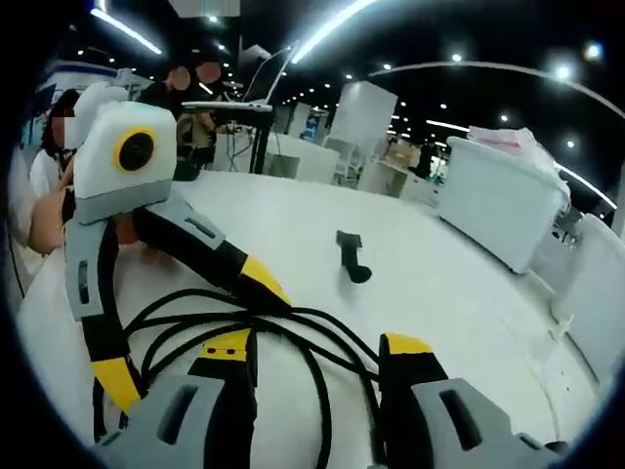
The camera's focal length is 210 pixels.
Seen from the camera, which is farther off, pixel 324,131 or pixel 446,212?
1) pixel 324,131
2) pixel 446,212

1) pixel 324,131

Quick one: pixel 333,70 or pixel 314,388, which is farther out from the camera?
1) pixel 314,388
2) pixel 333,70

2) pixel 333,70

Pixel 161,344 and pixel 228,239: which is further from the camera?
1) pixel 228,239
2) pixel 161,344

1) pixel 228,239

Along the viewing direction, how far away is pixel 457,80?
1) 2414 mm
2) 4165 mm

1) 2414 mm

So how far is pixel 314,388 from pixel 333,70?
1) 5685 mm
2) 3471 mm

1) 5685 mm

